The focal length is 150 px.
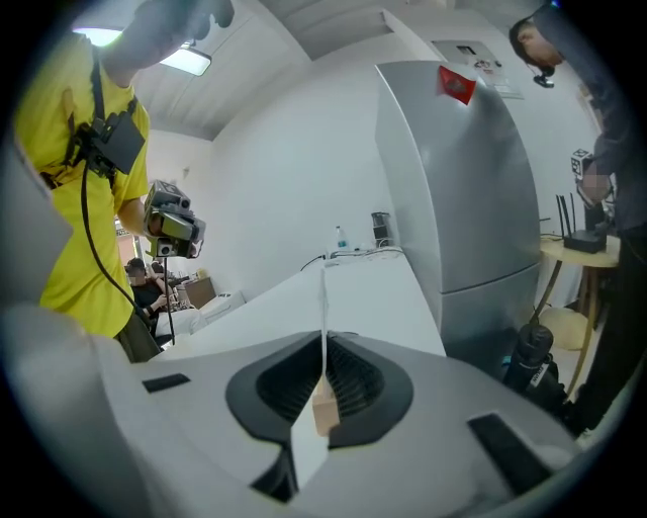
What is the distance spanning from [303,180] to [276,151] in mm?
465

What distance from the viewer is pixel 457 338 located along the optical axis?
16.48 inches

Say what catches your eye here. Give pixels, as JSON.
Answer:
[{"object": "card", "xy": [324, 305]}, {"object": "red sticker", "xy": [457, 86]}, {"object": "holder", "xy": [326, 410]}]

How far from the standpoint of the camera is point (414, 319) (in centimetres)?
24.6

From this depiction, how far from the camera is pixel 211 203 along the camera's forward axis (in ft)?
6.115

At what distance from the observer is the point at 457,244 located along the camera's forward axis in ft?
1.219

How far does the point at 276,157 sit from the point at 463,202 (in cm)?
150.0

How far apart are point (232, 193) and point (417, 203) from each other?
6.388 ft

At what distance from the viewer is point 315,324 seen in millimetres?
337

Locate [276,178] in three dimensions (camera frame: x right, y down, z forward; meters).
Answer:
(-0.453, -0.745, 1.322)

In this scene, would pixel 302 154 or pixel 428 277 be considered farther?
pixel 302 154

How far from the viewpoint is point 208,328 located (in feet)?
1.324

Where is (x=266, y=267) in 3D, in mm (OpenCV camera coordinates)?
(-635, 114, 1614)

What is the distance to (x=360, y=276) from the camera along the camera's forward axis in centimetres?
57.2

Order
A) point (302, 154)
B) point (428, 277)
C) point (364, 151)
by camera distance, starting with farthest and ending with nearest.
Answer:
point (302, 154) > point (364, 151) > point (428, 277)

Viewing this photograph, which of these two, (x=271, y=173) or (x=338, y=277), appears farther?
(x=271, y=173)

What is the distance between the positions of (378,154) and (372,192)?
11.27 inches

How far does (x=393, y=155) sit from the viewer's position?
1.904 ft
